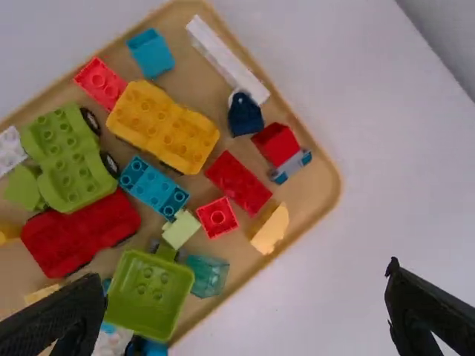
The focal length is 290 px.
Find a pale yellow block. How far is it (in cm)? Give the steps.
Location: (266, 231)
Opposite edges: (255, 247), (286, 207)
Apparent size = sqrt((286 - 255)**2 + (247 - 207)**2) = 51 px
Actual size ~ 4.7 cm
Depth = focal length * actual size / apparent size = 290 * 4.7 / 51 = 26.7 cm
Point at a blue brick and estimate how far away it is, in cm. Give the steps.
Location: (149, 48)
Opposite edges: (136, 62), (166, 45)
Apparent size = sqrt((166 - 136)**2 + (62 - 45)**2) = 34 px
Actual size ~ 3.2 cm
Depth = focal length * actual size / apparent size = 290 * 3.2 / 34 = 27.3 cm
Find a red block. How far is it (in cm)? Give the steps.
Location: (231, 177)
Opposite edges: (215, 161), (262, 205)
Apparent size = sqrt((262 - 215)**2 + (205 - 161)**2) = 64 px
Actual size ~ 6.2 cm
Depth = focal length * actual size / apparent size = 290 * 6.2 / 64 = 28.1 cm
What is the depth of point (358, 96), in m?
0.323
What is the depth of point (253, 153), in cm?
30.3
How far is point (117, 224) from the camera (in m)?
0.262
